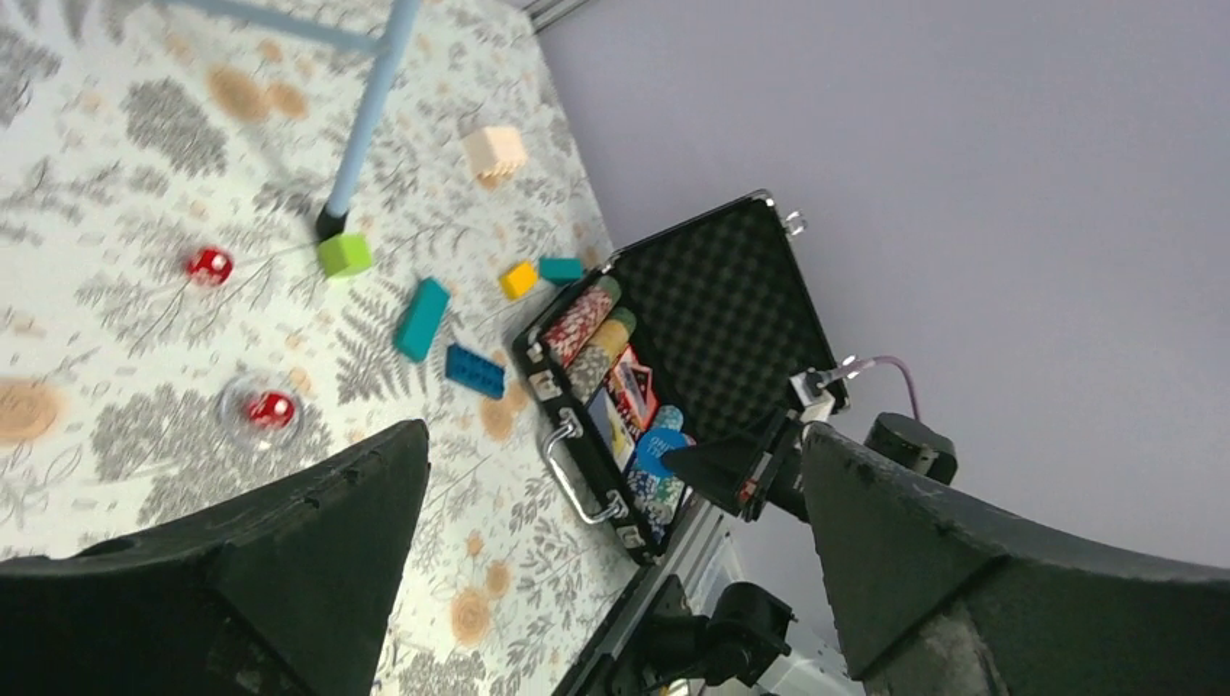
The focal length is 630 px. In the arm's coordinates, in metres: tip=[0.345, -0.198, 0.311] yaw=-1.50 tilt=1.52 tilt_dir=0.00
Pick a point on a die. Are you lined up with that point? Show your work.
Die: pixel (270, 409)
Going straight down, the gripper lands at: (73, 598)
Error right in the picture ≈ 0.043 m
Error up in the picture ≈ 0.113 m
Picture right, in the arm's axes = (cos(yaw), sin(yaw)) = (cos(-1.50), sin(-1.50)) = (0.071, -0.997)
Picture up, in the arm's axes = (-sin(yaw), cos(yaw)) = (0.997, 0.071)
Move = error right * picture right + error up * picture up = 0.043 * (0.071, -0.997) + 0.113 * (0.997, 0.071) = (0.116, -0.035) m
New position = tip + move = (0.345, -0.198) + (0.116, -0.035) = (0.461, -0.233) m
Distance to move = sqrt(0.116^2 + (-0.035)^2) = 0.121 m
Lined up (within 0.02 m)? 0.121 >= 0.02, so no
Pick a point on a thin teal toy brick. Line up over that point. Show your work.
Thin teal toy brick: pixel (424, 315)
Going straight down, the gripper lands at: (73, 598)
Error right in the picture ≈ 0.136 m
Error up in the picture ≈ 0.248 m
Picture right, in the arm's axes = (cos(yaw), sin(yaw)) = (cos(-1.50), sin(-1.50)) = (0.071, -0.997)
Picture up, in the arm's axes = (-sin(yaw), cos(yaw)) = (0.997, 0.071)
Move = error right * picture right + error up * picture up = 0.136 * (0.071, -0.997) + 0.248 * (0.997, 0.071) = (0.257, -0.118) m
New position = tip + move = (0.345, -0.198) + (0.257, -0.118) = (0.602, -0.316) m
Distance to move = sqrt(0.257^2 + (-0.118)^2) = 0.283 m
Lined up before moving (within 0.02 m)? 0.283 >= 0.02, so no
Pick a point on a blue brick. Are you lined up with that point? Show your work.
Blue brick: pixel (472, 370)
Going straight down, the gripper lands at: (73, 598)
Error right in the picture ≈ 0.198 m
Error up in the picture ≈ 0.231 m
Picture right, in the arm's axes = (cos(yaw), sin(yaw)) = (cos(-1.50), sin(-1.50)) = (0.071, -0.997)
Picture up, in the arm's axes = (-sin(yaw), cos(yaw)) = (0.997, 0.071)
Move = error right * picture right + error up * picture up = 0.198 * (0.071, -0.997) + 0.231 * (0.997, 0.071) = (0.244, -0.181) m
New position = tip + move = (0.345, -0.198) + (0.244, -0.181) = (0.589, -0.379) m
Distance to move = sqrt(0.244^2 + (-0.181)^2) = 0.304 m
Lined up (within 0.02 m)? 0.304 >= 0.02, so no
